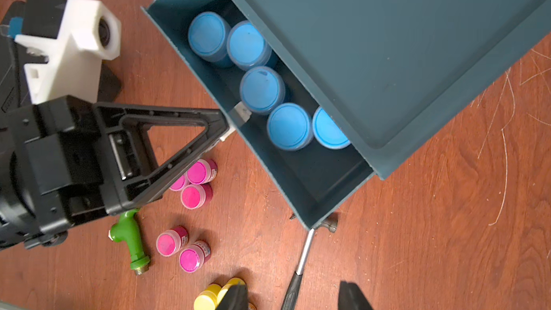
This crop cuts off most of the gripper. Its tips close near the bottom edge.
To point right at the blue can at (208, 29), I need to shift 2.8 in to the left and 2.8 in up.
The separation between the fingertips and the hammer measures 12.1 in.
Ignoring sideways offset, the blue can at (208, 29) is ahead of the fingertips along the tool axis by 6.8 in.
